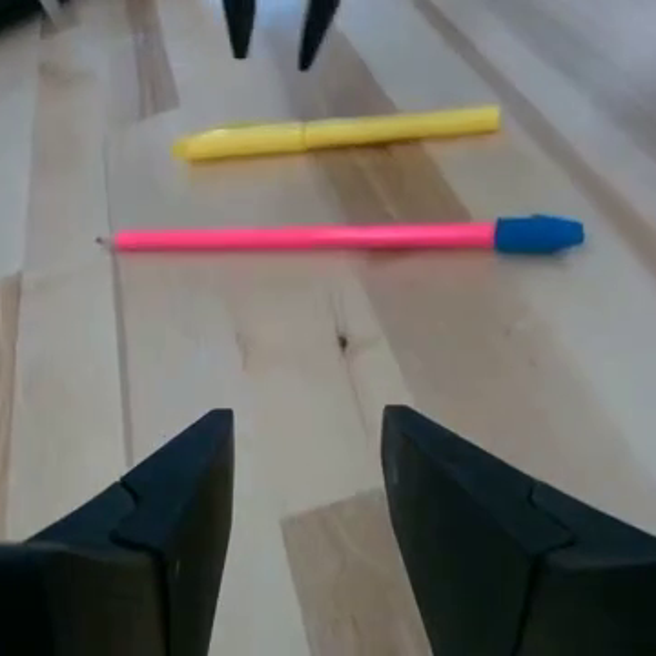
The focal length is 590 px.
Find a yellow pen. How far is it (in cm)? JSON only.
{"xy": [336, 133], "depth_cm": 24.4}
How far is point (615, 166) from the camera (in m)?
0.197
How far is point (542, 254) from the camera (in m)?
0.185
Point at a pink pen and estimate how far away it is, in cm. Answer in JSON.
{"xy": [336, 235], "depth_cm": 21.2}
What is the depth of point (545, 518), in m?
0.065
